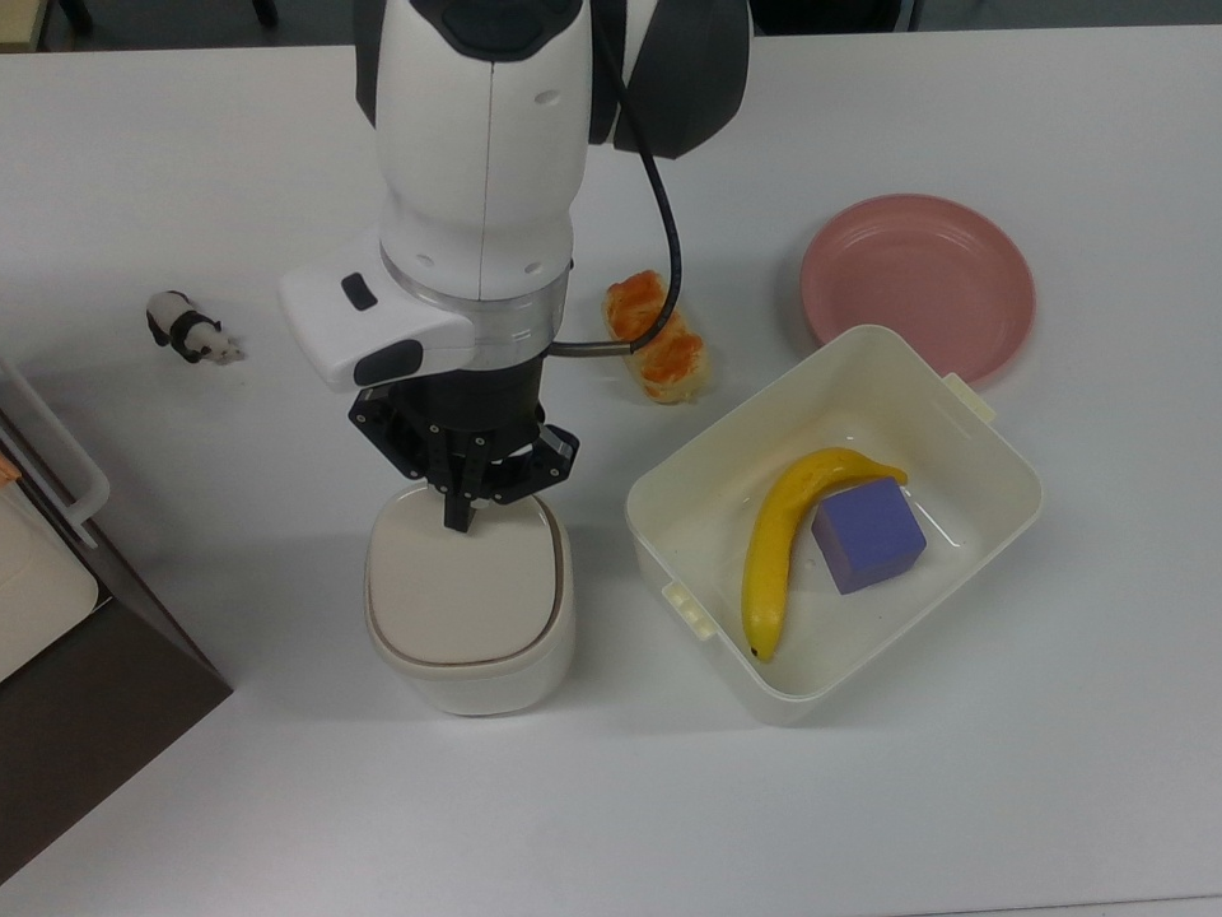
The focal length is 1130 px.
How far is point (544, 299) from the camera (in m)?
0.51
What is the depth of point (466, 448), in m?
0.63
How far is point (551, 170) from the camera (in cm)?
45.0
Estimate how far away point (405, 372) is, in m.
0.51
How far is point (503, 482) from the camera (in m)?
0.65
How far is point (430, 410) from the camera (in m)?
0.57
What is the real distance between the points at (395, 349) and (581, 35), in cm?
15.8
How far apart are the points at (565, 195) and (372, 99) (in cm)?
10.0
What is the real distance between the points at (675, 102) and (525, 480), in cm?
22.8
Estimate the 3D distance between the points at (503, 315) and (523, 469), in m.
0.16
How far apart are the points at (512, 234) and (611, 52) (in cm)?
10.1
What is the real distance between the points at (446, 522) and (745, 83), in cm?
31.5
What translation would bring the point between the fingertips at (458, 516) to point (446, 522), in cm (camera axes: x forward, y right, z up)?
-1.2, -0.5, -0.3
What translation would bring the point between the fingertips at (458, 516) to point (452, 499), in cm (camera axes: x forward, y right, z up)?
-3.2, 0.3, 1.1
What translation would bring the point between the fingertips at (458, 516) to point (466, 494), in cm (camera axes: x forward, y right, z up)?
-4.2, 1.3, 1.5
